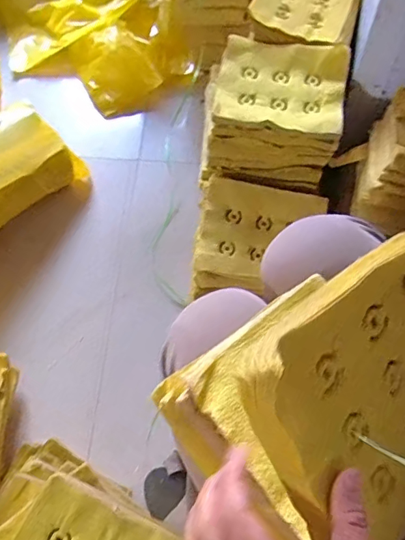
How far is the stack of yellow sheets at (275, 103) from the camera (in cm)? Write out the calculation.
Edges: (276, 44), (277, 187)
True size ~ 22.8 cm
Size in the image = sqrt((277 - 276)**2 + (187 - 44)**2) = 143 px
Focal length ~ 490 px
Distance from the camera = focal length * true size / size in the image = 490 * 22.8 / 143 = 78.1 cm
